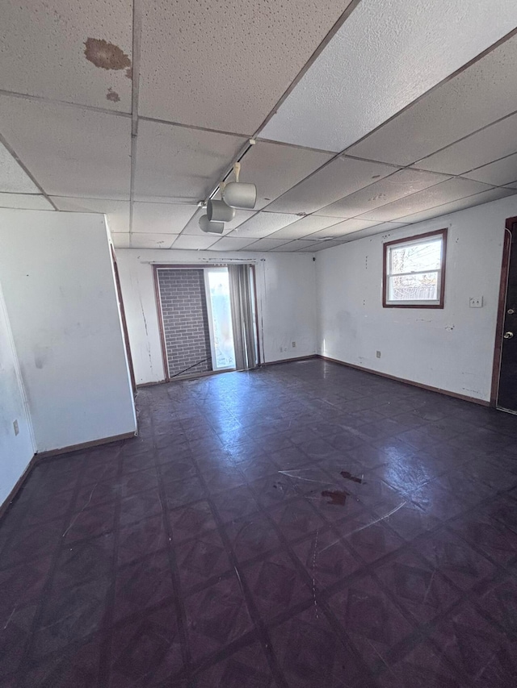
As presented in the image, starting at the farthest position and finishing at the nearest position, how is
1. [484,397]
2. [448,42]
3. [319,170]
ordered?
1. [484,397]
2. [319,170]
3. [448,42]

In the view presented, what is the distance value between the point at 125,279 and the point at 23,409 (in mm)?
2667

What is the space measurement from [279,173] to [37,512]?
10.1 ft

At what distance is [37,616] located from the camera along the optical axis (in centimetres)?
135

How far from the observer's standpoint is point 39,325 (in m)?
2.64

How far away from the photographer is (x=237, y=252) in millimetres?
5371

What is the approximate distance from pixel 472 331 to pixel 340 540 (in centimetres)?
307

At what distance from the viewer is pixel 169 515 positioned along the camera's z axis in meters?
1.93

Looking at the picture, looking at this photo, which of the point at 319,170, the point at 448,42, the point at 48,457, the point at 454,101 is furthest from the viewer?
the point at 48,457

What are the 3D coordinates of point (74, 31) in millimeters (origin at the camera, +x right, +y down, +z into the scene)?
(-605, -1030, 907)

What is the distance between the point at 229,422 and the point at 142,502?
1.40 meters

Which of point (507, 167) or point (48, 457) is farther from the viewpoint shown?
point (48, 457)

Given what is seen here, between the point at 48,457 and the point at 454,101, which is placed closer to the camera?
the point at 454,101

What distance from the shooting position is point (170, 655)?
116cm

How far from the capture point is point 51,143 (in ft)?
4.93

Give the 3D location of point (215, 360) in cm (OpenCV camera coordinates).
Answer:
(-90, 34, 574)

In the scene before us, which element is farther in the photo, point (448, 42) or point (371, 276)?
point (371, 276)

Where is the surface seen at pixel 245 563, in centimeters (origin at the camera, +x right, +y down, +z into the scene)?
(-7, 123, 155)

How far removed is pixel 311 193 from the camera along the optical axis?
98.0 inches

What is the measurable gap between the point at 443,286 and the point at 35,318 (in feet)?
15.4

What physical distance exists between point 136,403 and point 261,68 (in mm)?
4057

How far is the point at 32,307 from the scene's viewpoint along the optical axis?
2.61 meters

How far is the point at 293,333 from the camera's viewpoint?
20.1 ft
